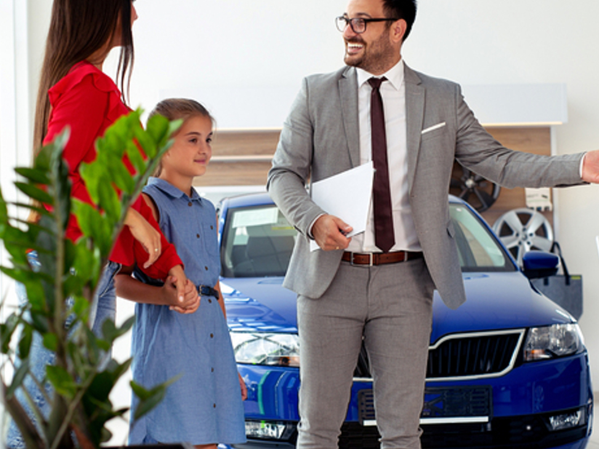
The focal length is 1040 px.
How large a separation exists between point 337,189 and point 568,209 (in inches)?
224

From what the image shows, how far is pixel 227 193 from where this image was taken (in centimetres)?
768

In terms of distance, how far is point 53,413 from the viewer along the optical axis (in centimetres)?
87

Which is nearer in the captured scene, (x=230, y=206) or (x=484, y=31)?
(x=230, y=206)

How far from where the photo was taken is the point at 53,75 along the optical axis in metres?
1.99

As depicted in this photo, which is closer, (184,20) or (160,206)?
(160,206)

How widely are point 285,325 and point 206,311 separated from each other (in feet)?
3.97

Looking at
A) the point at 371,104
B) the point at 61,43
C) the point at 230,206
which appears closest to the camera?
the point at 61,43

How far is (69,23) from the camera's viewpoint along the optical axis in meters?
2.00

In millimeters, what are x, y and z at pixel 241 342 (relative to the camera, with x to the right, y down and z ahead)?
(-200, 407, 3561)

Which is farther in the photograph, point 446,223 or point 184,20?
point 184,20

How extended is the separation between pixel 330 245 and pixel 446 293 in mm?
376

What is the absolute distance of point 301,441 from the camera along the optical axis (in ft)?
9.09

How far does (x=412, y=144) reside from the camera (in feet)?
9.18

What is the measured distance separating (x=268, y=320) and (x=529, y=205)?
474 centimetres

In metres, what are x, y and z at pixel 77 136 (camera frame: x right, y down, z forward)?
(-0.39, -0.15, 1.86)

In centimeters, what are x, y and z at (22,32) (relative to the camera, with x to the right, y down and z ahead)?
(-198, -137, 761)

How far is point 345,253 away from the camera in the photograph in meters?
2.77

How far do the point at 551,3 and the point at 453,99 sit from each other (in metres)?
5.66

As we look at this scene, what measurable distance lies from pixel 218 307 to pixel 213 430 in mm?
290

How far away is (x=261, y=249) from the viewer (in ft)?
13.7

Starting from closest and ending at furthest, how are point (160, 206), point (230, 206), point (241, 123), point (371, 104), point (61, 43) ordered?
point (61, 43), point (160, 206), point (371, 104), point (230, 206), point (241, 123)

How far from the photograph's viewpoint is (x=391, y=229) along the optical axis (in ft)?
9.03
